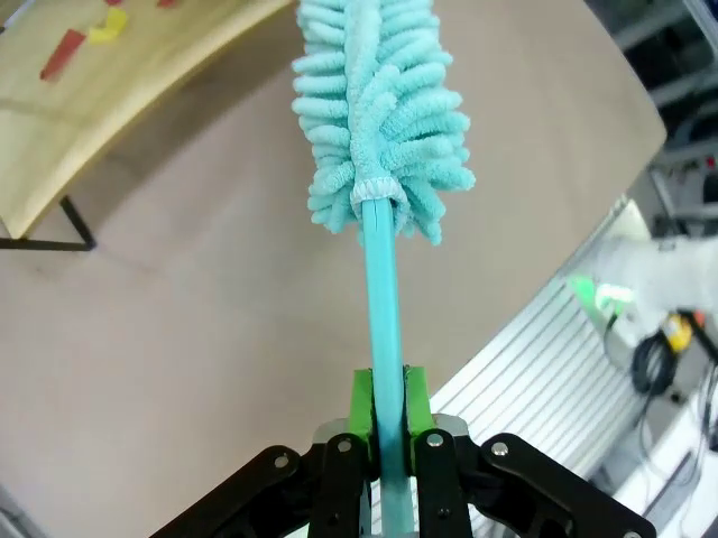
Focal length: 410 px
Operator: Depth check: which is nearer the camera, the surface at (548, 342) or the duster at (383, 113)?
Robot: duster at (383, 113)
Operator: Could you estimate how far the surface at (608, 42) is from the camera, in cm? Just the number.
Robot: 51.9
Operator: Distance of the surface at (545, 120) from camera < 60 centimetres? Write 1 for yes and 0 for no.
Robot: 1
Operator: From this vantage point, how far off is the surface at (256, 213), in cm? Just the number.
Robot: 43.5
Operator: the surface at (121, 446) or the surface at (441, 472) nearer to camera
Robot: surface at (441, 472)
